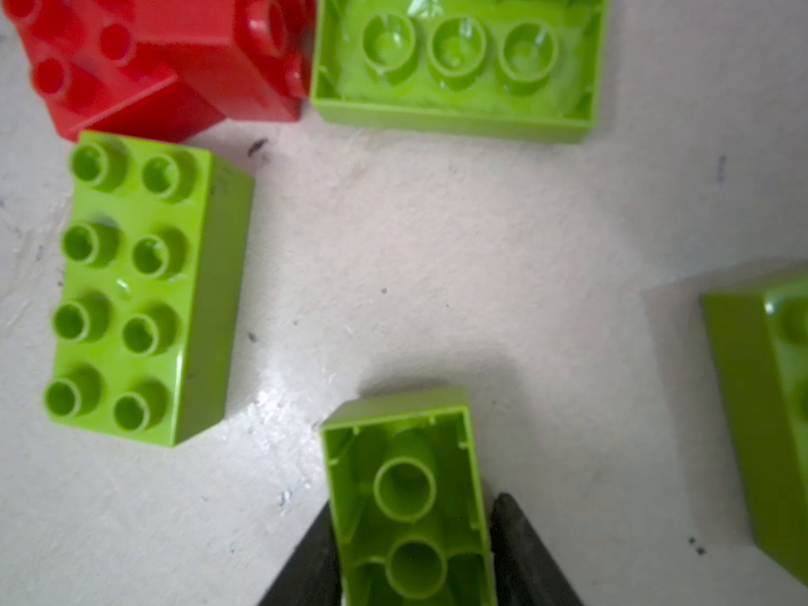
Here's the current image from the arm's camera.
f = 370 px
Taking the lime green lego at x=154, y=233 as the starting point, is the red lego at x=231, y=39 up or down in the frame? -> Up.
Centring the lime green lego at x=154, y=233 horizontally in the frame: does it need to travel right or left? -> Right.
